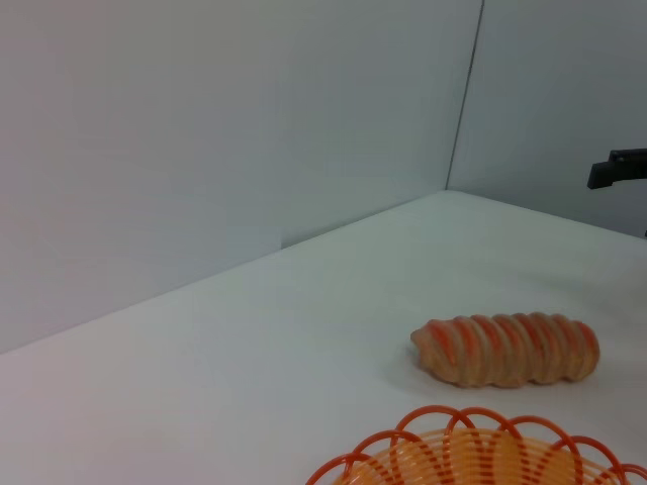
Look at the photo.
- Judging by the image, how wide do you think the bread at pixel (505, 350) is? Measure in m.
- 0.054 meters
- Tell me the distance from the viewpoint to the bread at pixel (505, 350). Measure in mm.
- 431 millimeters
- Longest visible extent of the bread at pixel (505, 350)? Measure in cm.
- 13.1 centimeters
